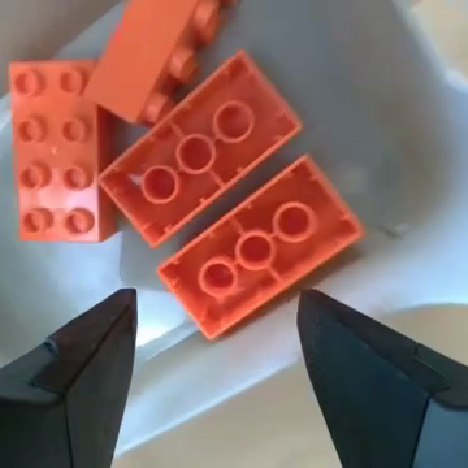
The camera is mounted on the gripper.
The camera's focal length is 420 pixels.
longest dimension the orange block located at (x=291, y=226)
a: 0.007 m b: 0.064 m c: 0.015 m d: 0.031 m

b

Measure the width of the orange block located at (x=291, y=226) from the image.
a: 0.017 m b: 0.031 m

b

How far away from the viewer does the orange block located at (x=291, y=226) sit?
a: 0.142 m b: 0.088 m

a

